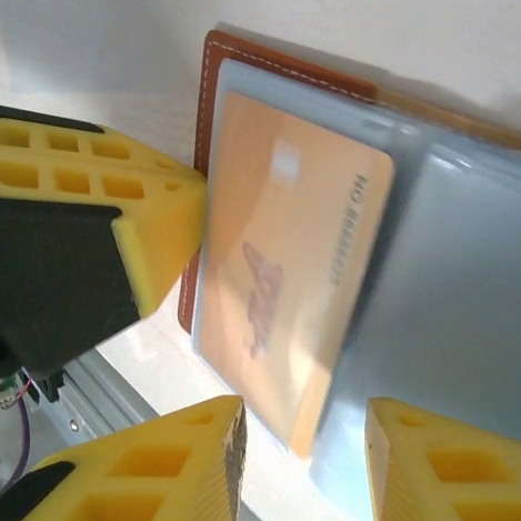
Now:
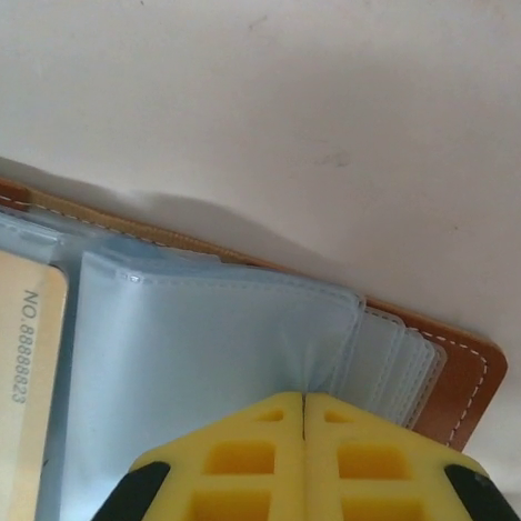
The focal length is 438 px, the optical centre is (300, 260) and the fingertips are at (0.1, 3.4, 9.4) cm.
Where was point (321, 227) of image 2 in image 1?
out of view
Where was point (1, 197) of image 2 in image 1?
[353, 93]
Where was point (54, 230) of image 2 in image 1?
[392, 119]
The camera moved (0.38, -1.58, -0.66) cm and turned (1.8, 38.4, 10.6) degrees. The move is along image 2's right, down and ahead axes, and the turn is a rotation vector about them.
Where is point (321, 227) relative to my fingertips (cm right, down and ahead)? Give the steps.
Same point in image 1: out of view, so can't triangulate
Estimated depth ≈ 8.7 cm
Right of the camera = (x − centre x) × depth ÷ focal length = (321 − 300) × 8.7 ÷ 438 = 0.4 cm
Down from the camera = (y − centre y) × depth ÷ focal length = (227 − 260) × 8.7 ÷ 438 = -0.7 cm
Offset = (right, down, depth) − fingertips = (0.4, -0.7, 8.7) − (0.1, 3.4, 9.4) = (0.3, -4.1, -0.7) cm
Between the fingers? no
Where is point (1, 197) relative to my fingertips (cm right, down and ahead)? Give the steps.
Same point in image 1: (353, 93)
Lens distortion: small
Without the rotation = (353, 93) rotated by (-1.8, -38.4, -10.6) degrees = (-5, 102)
Parallax in y = 102 − 197 = -95 px
Pixels from centre = 102 − 260 = -158 px
Depth = (focal length × move down − pixels from centre × move ahead) ÷ parallax = (438 × (-1.58) − (-158) × (-0.66)) ÷ (-95) = (-692.04 − 104.28) ÷ (-95) = -796.32 ÷ (-95) = 8.4 cm
Right of the camera = (x − centre x) × depth ÷ focal length = (1 − 300) × 8.4 ÷ 438 = -5.7 cm
Down from the camera = (y − centre y) × depth ÷ focal length = (197 − 260) × 8.4 ÷ 438 = -1.2 cm
Offset = (right, down, depth) − fingertips = (-5.7, -1.2, 8.4) − (0.1, 3.4, 9.4) = (-5.8, -4.6, -1.0) cm
Between the fingers? no
